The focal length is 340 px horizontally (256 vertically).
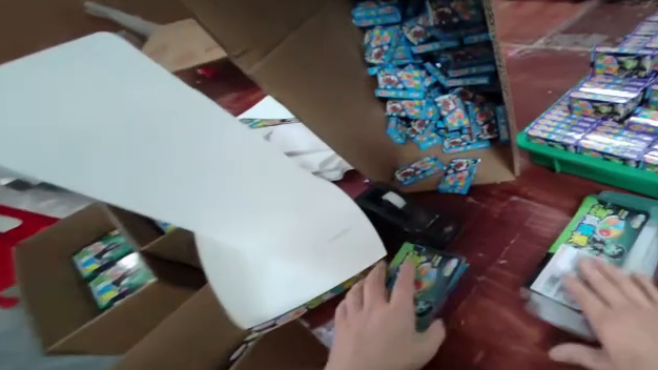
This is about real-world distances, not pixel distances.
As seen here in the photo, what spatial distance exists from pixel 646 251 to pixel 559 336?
0.166 meters

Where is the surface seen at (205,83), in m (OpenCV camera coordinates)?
(-0.386, -0.471, 1.465)

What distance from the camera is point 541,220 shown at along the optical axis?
15.96 inches

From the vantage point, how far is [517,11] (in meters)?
0.967

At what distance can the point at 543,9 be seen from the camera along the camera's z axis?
2.926 ft

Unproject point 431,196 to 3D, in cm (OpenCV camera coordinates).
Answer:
(15.6, 2.7, 54.1)

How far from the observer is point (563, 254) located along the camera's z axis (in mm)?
339

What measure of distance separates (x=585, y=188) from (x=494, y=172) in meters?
0.154

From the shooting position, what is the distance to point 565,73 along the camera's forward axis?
2.002ft

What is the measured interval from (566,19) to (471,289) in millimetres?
1024

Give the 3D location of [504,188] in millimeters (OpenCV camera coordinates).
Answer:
(260, 9, 480)

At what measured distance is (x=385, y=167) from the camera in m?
0.590

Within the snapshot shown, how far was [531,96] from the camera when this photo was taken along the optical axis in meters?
0.600

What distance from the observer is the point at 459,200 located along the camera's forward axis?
19.99 inches

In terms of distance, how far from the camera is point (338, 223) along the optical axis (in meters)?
0.578

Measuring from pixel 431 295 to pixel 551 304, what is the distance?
0.453 ft
